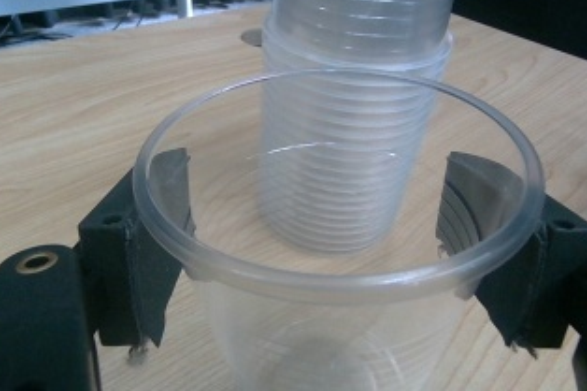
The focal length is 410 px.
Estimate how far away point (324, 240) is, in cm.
17.6
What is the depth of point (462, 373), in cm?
14.6
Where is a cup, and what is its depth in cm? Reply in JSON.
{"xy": [331, 320], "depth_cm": 6.7}
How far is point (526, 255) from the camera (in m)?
0.074
